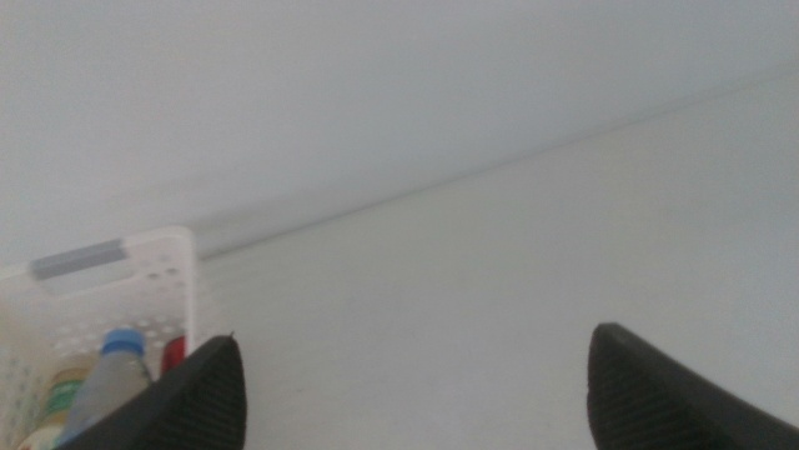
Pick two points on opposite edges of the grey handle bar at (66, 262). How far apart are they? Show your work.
Real size: about 7.3 cm
Edges: (31, 272), (123, 248)
Size in the image = sqrt((123 - 31)^2 + (272 - 248)^2) = 95 px
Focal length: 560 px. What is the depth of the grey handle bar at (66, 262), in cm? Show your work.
Distance from the camera = focal length * real size / size in the image = 560 * 7.3 / 95 = 43.0 cm
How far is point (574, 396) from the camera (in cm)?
46.9
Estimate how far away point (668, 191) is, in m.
0.603
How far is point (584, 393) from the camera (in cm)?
47.0
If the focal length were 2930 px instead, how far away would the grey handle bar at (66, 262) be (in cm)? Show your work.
Distance from the camera = focal length * real size / size in the image = 2930 * 7.3 / 95 = 225.1 cm
